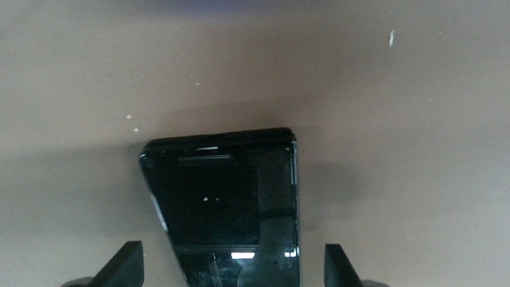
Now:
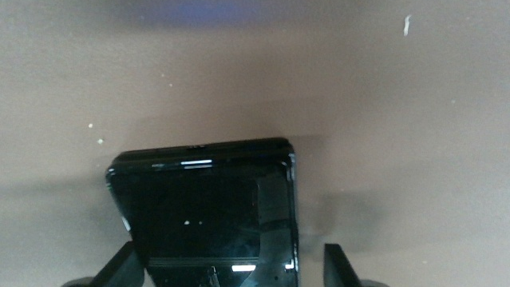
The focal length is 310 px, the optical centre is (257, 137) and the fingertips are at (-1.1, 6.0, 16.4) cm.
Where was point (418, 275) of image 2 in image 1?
[402, 249]
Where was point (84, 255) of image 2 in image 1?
[115, 228]
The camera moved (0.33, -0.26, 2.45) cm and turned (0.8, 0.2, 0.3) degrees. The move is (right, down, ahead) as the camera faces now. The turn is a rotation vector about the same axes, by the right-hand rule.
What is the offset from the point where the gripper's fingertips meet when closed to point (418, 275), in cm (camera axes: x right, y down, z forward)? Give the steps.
Match in image 1: (402, 249)
Lens distortion: small
Without the rotation = (402, 249) rotated by (-0.8, -0.2, -0.3) degrees = (402, 253)
Disparity in y = 253 - 275 = -22 px
Pixels from centre = 253 - 137 = 116 px
Depth = (focal length · move down - pixels from centre · move ahead) / disparity = (310 · (-0.26) - 116 · 2.45) / (-22) = (-80.6 - 284.2) / (-22) = -364.8 / (-22) = 16.6 cm
Right of the camera = (x - centre x) · depth / focal length = (418 - 257) · 16.6 / 310 = 8.6 cm
Down from the camera = (y - centre y) · depth / focal length = (275 - 137) · 16.6 / 310 = 7.4 cm
From the fingertips = (right, down, depth) - fingertips = (8.6, 7.4, 16.6) - (-1.1, 6.0, 16.4) = (9.7, 1.4, 0.2) cm
Would closing now pinch that exact spot? no
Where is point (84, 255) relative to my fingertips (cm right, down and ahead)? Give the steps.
Match in image 1: (115, 228)
Lens distortion: small
Without the rotation = (115, 228) rotated by (-0.8, -0.2, -0.3) degrees = (114, 234)
Disparity in x = 114 - 84 = 30 px
Pixels from centre = 114 - 257 = -143 px
Depth = (focal length · move right - pixels from centre · move ahead) / disparity = (310 · 0.33 - (-143) · 2.45) / 30 = (102.3 - (-350.35)) / 30 = 452.65 / 30 = 15.1 cm
Right of the camera = (x - centre x) · depth / focal length = (84 - 257) · 15.1 / 310 = -8.4 cm
Down from the camera = (y - centre y) · depth / focal length = (255 - 137) · 15.1 / 310 = 5.7 cm
From the fingertips = (right, down, depth) - fingertips = (-8.4, 5.7, 15.1) - (-1.1, 6.0, 16.4) = (-7.3, -0.3, -1.3) cm
Would closing now pinch that exact spot? no
